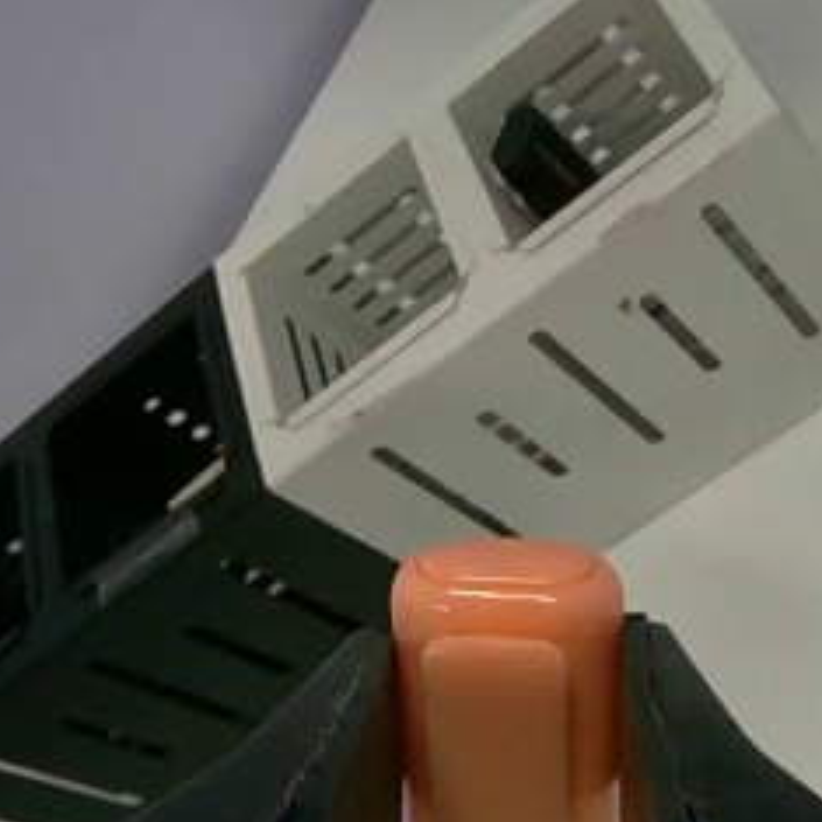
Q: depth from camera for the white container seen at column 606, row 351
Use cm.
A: 42.1 cm
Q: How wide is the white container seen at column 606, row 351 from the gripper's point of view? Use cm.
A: 18.4 cm
